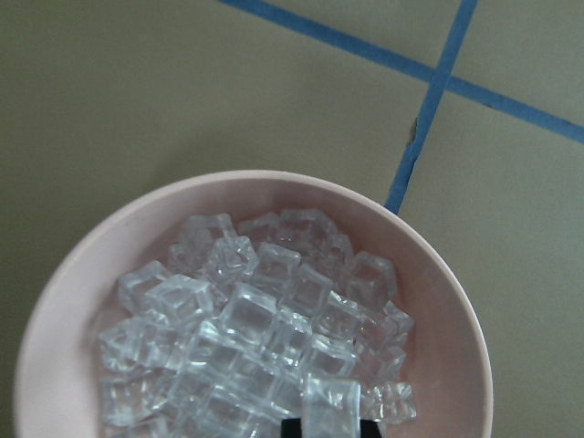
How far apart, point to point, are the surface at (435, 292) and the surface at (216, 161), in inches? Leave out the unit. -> 6.1
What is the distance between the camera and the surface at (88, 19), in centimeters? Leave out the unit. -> 26.4
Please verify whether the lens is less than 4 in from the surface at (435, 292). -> Nope
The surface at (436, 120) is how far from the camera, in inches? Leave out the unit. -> 10.8
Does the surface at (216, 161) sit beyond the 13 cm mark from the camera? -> Yep
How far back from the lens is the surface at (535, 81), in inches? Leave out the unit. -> 10.9
